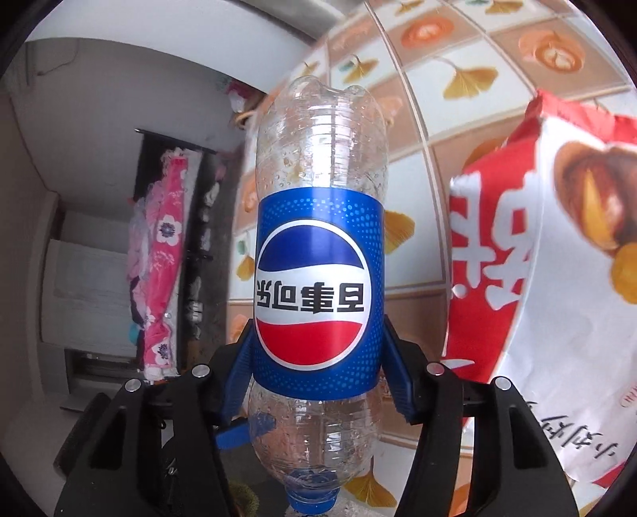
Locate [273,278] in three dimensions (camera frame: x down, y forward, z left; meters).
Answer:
(0.006, 0.093, 0.017)

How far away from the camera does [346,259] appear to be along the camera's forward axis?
9.1 cm

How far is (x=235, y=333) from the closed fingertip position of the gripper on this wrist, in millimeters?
229

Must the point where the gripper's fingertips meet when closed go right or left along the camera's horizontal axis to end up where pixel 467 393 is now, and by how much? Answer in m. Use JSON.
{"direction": "right", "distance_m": 0.054}

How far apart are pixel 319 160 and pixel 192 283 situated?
228.5 cm

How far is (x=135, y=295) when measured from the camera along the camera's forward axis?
1.765m

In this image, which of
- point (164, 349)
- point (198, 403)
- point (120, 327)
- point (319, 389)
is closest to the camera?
point (198, 403)

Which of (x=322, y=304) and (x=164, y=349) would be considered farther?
(x=164, y=349)

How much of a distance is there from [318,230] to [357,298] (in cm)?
2.9

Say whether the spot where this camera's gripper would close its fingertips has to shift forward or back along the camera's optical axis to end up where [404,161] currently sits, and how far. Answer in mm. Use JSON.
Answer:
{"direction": "forward", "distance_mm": 35}

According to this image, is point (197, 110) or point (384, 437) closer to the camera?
point (384, 437)

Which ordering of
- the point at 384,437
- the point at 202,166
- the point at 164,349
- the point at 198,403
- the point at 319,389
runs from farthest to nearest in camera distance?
the point at 202,166, the point at 164,349, the point at 384,437, the point at 319,389, the point at 198,403

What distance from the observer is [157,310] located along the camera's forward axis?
1.542m

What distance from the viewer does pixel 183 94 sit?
1.338m

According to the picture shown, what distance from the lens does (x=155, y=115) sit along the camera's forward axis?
1469 mm

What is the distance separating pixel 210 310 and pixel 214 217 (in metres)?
0.864

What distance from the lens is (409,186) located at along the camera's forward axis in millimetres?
161

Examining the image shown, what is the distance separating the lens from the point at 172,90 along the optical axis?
127.4 cm

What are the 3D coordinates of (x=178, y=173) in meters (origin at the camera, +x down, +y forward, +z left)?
(-0.802, 1.819, 1.238)

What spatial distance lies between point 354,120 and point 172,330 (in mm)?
1962

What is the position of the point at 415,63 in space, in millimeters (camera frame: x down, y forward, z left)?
(-189, 159, -92)

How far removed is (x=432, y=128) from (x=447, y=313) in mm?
132

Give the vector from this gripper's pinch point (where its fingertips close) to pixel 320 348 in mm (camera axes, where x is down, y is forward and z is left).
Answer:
(-6, -44, 0)

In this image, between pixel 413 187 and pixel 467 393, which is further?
pixel 413 187

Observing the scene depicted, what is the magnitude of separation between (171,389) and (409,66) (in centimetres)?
28.6

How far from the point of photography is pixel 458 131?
13.2 cm

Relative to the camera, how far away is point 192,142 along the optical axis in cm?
192.9
